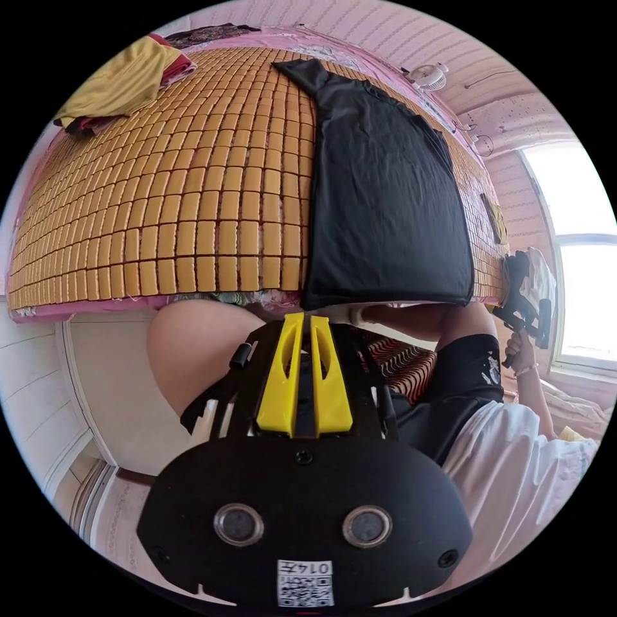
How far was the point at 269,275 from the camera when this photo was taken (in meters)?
0.208

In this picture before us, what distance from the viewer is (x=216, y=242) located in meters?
0.180

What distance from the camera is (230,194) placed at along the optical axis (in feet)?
0.584

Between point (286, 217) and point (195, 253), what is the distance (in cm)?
11.6

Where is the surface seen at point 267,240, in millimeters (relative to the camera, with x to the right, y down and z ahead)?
(-51, -87, 199)

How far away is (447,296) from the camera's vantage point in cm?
34.8

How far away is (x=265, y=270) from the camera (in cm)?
20.5

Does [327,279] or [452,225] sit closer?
[327,279]

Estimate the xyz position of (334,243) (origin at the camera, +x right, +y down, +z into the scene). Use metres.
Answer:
(0.031, -0.093, 0.228)

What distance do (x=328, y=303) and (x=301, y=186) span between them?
16.6cm

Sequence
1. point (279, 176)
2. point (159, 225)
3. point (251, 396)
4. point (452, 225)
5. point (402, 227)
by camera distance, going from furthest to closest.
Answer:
point (452, 225)
point (402, 227)
point (279, 176)
point (159, 225)
point (251, 396)

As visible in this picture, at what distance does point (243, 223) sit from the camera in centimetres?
18.6

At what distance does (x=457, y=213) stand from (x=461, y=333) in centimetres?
34.3

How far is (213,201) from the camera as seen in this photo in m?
0.172

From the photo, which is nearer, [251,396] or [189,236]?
[251,396]

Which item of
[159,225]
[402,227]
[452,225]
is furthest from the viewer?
[452,225]

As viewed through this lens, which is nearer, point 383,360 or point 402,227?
point 402,227

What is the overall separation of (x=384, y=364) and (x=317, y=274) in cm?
28.2

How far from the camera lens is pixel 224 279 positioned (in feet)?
0.628

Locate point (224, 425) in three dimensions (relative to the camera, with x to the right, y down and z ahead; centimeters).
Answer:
(-3.3, 4.3, 5.7)

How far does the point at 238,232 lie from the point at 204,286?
73mm

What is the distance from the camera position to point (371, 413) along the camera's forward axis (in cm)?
6.3

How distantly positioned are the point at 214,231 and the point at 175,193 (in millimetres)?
81
